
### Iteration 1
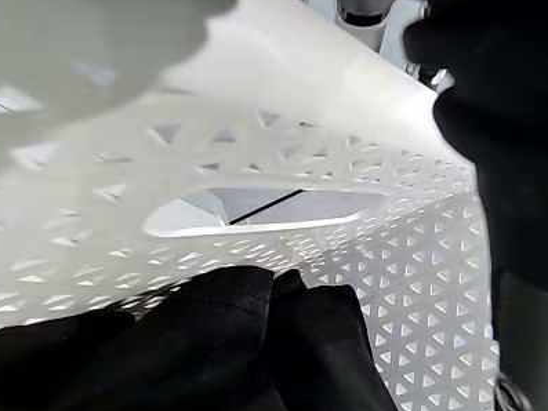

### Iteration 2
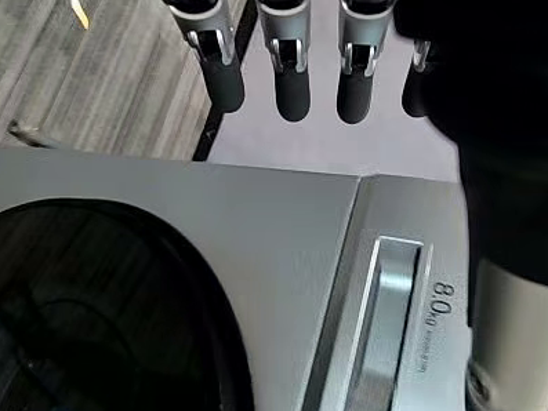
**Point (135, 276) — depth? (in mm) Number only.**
387

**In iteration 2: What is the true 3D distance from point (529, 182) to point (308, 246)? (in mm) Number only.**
294

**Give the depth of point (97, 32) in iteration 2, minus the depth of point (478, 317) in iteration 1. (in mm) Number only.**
655

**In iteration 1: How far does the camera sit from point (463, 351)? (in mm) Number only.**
227

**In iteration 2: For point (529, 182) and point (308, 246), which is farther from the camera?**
point (308, 246)

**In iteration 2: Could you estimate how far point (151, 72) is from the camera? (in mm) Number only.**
992

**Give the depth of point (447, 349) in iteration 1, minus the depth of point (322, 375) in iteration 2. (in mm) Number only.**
-73

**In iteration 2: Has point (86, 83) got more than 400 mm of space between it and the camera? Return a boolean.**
true

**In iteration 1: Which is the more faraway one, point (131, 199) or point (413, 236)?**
point (413, 236)

